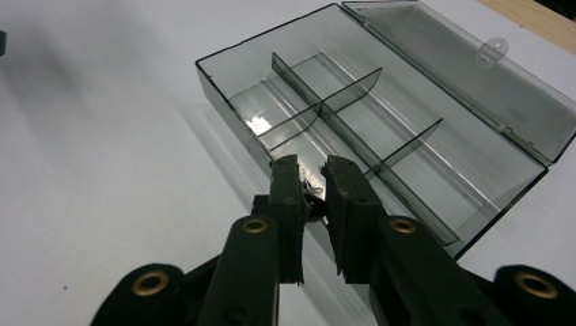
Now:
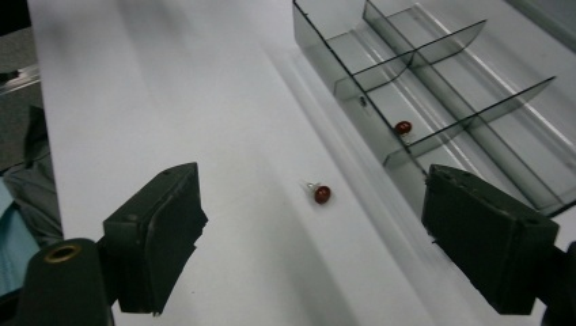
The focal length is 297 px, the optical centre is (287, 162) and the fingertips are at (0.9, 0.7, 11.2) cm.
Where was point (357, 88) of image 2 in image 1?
[263, 149]
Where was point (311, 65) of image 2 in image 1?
[225, 121]
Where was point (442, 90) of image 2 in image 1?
[349, 137]
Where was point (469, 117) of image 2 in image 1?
[377, 163]
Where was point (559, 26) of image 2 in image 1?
[438, 77]
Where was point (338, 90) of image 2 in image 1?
[251, 148]
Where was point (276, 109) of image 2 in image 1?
[191, 171]
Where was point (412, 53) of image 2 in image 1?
[319, 104]
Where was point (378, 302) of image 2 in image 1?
out of view
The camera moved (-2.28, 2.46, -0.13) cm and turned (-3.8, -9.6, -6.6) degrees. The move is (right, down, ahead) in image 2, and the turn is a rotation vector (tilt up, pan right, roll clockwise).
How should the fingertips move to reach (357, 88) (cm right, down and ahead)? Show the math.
Same point in image 1: (263, 149)
Lens distortion: small
Corrected for the turn = (263, 149) rotated by (3.8, 9.6, 6.6) degrees = (316, 129)
Shift in x = 316 - 357 = -41 px
Pixels from centre = 316 - 287 = 29 px
Depth = (focal length · move right - pixels from centre · move ahead) / shift = (297 · (-2.28) - 29 · (-0.13)) / (-41) = (-677.16 - (-3.77)) / (-41) = -673.39 / (-41) = 16.4 cm
Right of the camera = (x - centre x) · depth / focal length = (357 - 287) · 16.4 / 297 = 3.9 cm
Down from the camera = (y - centre y) · depth / focal length = (88 - 162) · 16.4 / 297 = -4.1 cm
Offset = (right, down, depth) - fingertips = (3.9, -4.1, 16.4) - (0.9, 0.7, 11.2) = (3.0, -4.8, 5.2) cm
Is that point where the fingertips would close? no
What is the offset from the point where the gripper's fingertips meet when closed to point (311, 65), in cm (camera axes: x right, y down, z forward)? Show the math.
Same point in image 1: (225, 121)
Lens distortion: small
Corrected for the turn = (225, 121) rotated by (3.8, 9.6, 6.6) degrees = (281, 98)
Shift in y = 98 - 65 = 33 px
Pixels from centre = 98 - 162 = -64 px
Depth = (focal length · move down - pixels from centre · move ahead) / shift = (297 · 2.46 - (-64) · (-0.13)) / 33 = (730.62 - 8.32) / 33 = 722.3 / 33 = 21.9 cm
Right of the camera = (x - centre x) · depth / focal length = (311 - 287) · 21.9 / 297 = 1.8 cm
Down from the camera = (y - centre y) · depth / focal length = (65 - 162) · 21.9 / 297 = -7.2 cm
Offset = (right, down, depth) - fingertips = (1.8, -7.2, 21.9) - (0.9, 0.7, 11.2) = (0.9, -7.9, 10.7) cm
Is that point where the fingertips would close? no
